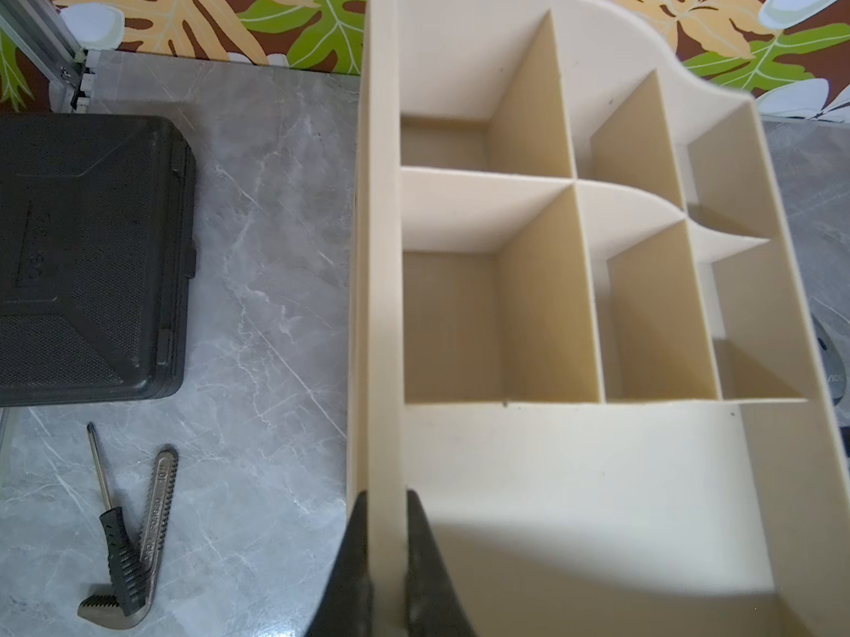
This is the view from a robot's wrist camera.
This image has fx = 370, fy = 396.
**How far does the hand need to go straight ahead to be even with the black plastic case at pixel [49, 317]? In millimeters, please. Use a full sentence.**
The approach depth from the fingertips to the black plastic case at pixel [49, 317] is about 184 millimeters.

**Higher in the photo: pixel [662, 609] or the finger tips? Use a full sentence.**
In the photo, the finger tips appear higher than pixel [662, 609].

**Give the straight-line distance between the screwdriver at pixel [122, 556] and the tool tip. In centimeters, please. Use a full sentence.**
The Euclidean distance from the gripper fingertips to the screwdriver at pixel [122, 556] is 31.0 centimeters.

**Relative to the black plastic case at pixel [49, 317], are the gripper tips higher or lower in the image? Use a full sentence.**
In the image, the gripper tips appear lower than the black plastic case at pixel [49, 317].

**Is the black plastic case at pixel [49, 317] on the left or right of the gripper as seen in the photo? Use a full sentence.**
The black plastic case at pixel [49, 317] is positioned to the gripper's left.

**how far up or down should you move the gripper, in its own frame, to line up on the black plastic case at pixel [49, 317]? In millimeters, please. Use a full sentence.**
The up/down move of the end effector in its own frame that lines it up with the black plastic case at pixel [49, 317] is 45 millimeters down.

